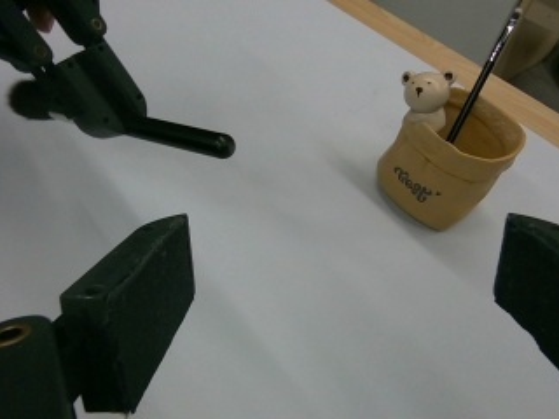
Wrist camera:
What's the distance to pixel (455, 264) from the camera position?
Options: 56.4 cm | 121.0 cm | 26.3 cm
-> 26.3 cm
What's the distance to pixel (345, 63) from the camera position?
Options: 72.0 cm | 41.5 cm
-> 41.5 cm
What's the distance to pixel (374, 177) from the camera position?
Options: 31.2 cm | 21.2 cm
-> 31.2 cm
What's the distance to pixel (201, 149) from the camera position?
Options: 39.7 cm | 26.5 cm | 17.7 cm
-> 17.7 cm
What's the distance to pixel (159, 398) from the camera position?
Options: 9.4 cm | 20.4 cm
-> 20.4 cm
